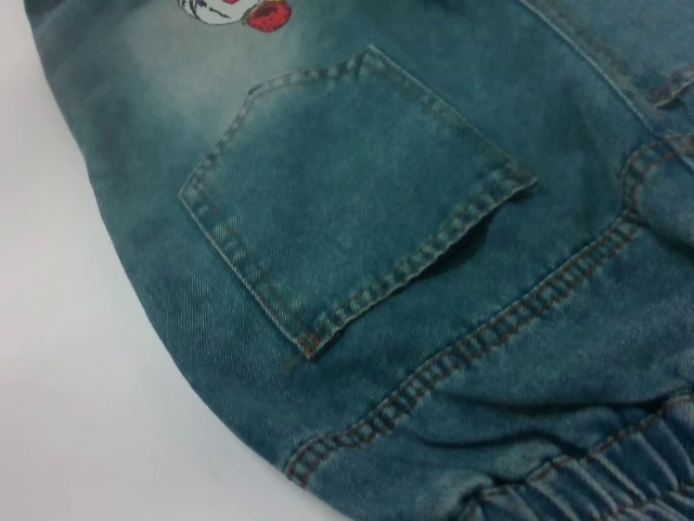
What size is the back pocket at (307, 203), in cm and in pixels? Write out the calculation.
Real size ~ 12.5 cm
Edge pixels: (229, 266), (441, 99)
Apparent size = sqrt((441 - 229)**2 + (266 - 99)**2) = 270 px
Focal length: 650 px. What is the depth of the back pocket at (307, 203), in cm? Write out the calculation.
Distance = focal length * real size / apparent size = 650 * 12.5 / 270 = 30.1 cm
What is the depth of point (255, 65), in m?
0.355
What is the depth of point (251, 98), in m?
0.341
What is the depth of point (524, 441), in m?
0.225
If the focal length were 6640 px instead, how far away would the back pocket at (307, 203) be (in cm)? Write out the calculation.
Distance = focal length * real size / apparent size = 6640 * 12.5 / 270 = 307.4 cm
